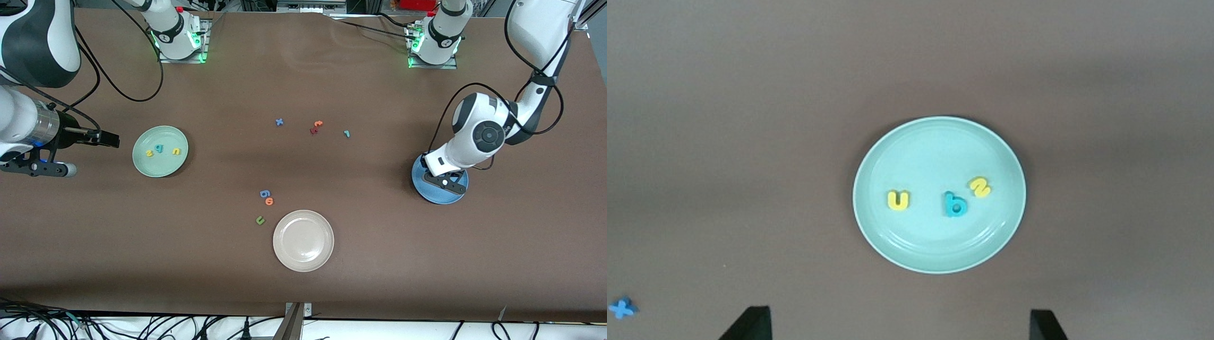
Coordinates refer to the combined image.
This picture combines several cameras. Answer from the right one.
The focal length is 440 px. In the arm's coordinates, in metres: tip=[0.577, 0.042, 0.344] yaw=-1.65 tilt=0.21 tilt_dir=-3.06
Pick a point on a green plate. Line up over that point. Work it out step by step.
Green plate: pixel (908, 154)
Where the gripper would land: (910, 121)
Error right in the picture ~ -0.003 m
Error up in the picture ~ -0.043 m
Picture right, in the arm's axes = (cos(yaw), sin(yaw)) = (cos(-1.65), sin(-1.65)) = (-0.079, -0.997)
Picture up, in the arm's axes = (-sin(yaw), cos(yaw)) = (0.997, -0.079)
Move = error right * picture right + error up * picture up = -0.003 * (-0.079, -0.997) + (-0.043) * (0.997, -0.079) = (-0.043, 0.006) m
New position = tip + move = (0.577, 0.042) + (-0.043, 0.006) = (0.534, 0.048) m
Length of the move = sqrt((-0.043)**2 + 0.006**2) = 0.043 m
Already lined up (within 0.02 m)? 0.043 >= 0.02, so no
